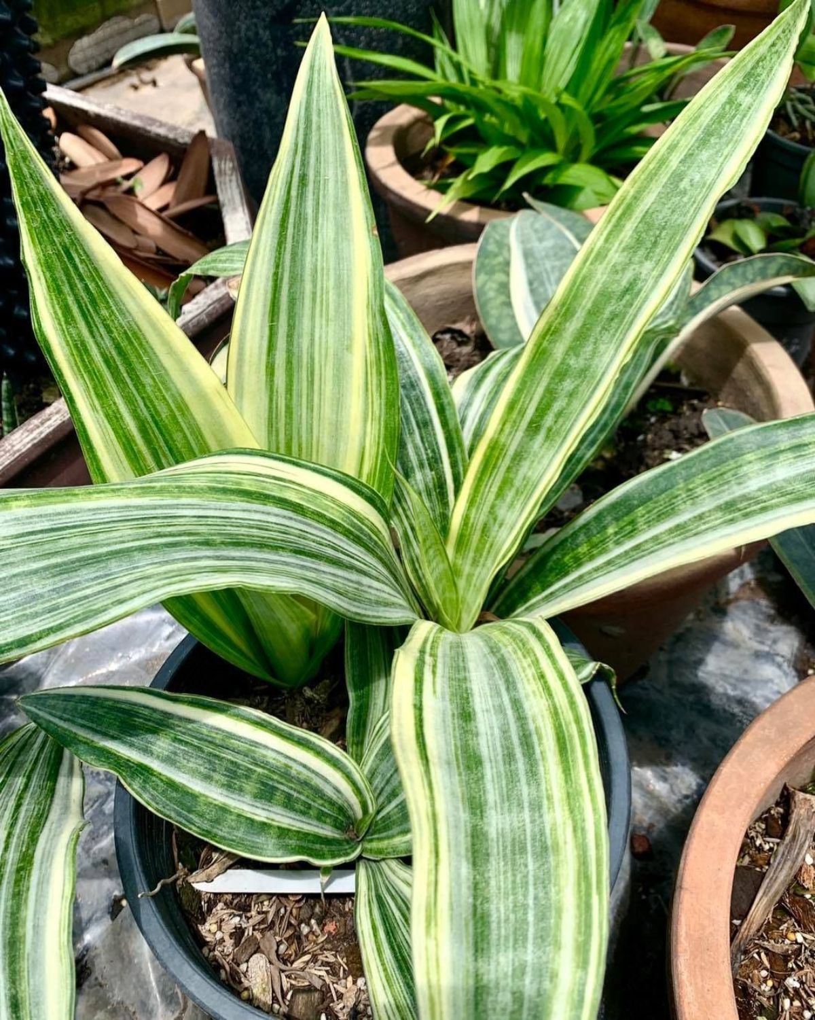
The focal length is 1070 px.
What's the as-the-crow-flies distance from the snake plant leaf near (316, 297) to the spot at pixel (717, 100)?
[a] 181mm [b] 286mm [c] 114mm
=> [a] 181mm
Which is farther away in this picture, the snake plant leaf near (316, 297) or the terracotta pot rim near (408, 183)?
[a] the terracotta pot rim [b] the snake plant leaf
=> [a] the terracotta pot rim
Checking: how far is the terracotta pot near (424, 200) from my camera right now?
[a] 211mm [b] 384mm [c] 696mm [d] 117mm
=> [c] 696mm
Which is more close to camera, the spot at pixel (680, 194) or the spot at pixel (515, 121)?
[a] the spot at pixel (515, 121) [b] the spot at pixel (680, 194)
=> [b] the spot at pixel (680, 194)
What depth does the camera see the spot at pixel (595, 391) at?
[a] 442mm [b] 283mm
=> [a] 442mm
